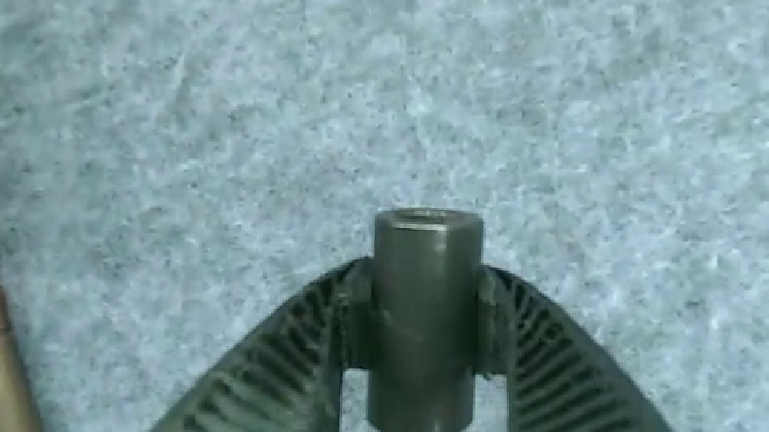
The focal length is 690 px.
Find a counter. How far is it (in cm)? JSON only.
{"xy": [648, 11], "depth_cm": 15.5}
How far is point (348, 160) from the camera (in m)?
0.16
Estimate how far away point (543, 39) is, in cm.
15.7
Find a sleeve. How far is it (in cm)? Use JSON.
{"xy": [426, 333], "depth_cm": 11.3}
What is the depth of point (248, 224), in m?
0.16
